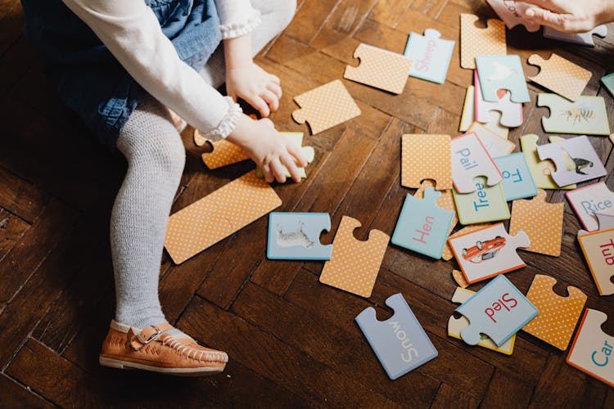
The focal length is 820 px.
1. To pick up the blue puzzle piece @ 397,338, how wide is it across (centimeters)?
6.3 cm wide.
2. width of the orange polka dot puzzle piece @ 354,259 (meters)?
Probably around 0.059 m.
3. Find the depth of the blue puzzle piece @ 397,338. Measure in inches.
38.0 in, roughly.
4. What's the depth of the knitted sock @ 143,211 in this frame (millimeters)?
Estimated at 944 mm.
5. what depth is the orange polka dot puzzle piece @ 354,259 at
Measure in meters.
That's 0.997 m.
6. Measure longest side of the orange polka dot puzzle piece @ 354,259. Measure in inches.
Approximately 3.4 in.
